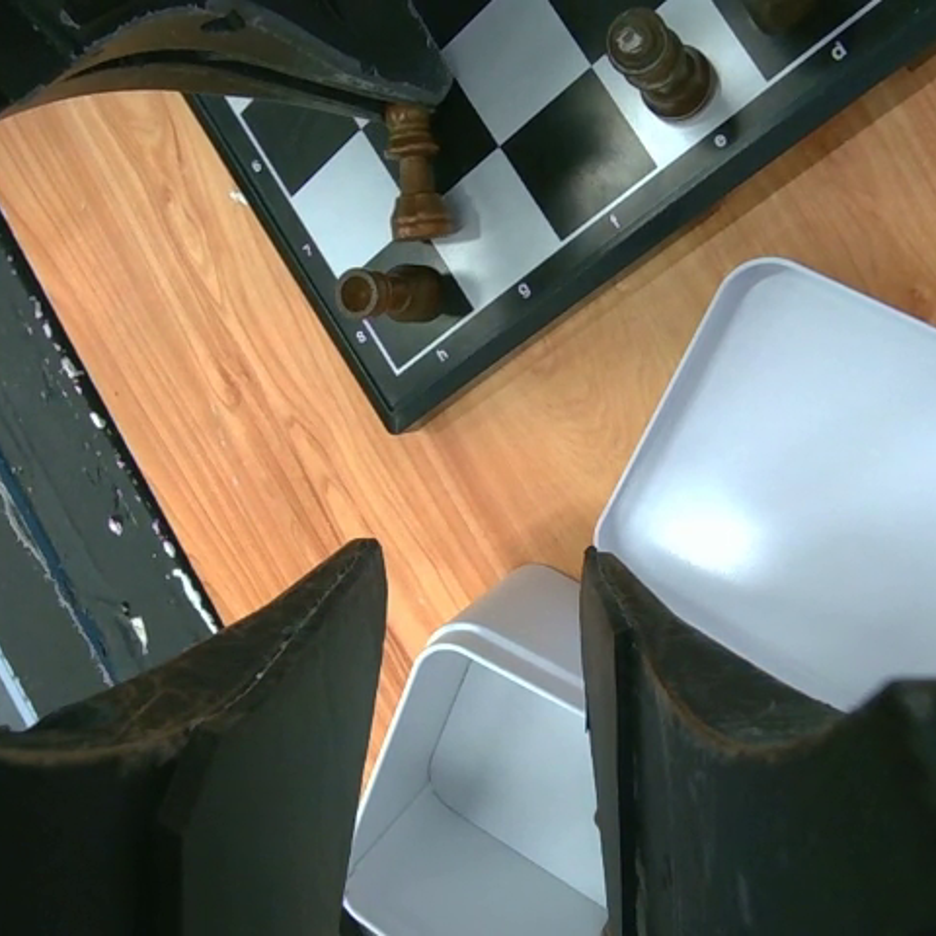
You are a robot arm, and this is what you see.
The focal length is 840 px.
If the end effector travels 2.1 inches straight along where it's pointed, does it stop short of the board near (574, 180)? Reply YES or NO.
YES.
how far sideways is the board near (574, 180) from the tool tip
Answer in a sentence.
That's 0.9 inches right.
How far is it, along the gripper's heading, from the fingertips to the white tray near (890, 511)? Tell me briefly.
About 1.9 inches, forward only.
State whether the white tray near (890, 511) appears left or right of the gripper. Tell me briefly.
My answer: right.
